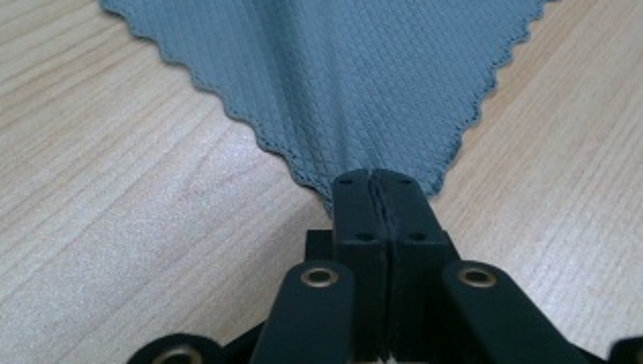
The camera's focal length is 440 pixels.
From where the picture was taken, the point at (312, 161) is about 0.11 meters away.
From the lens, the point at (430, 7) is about 0.15 meters away.
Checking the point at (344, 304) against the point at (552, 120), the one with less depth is the point at (344, 304).
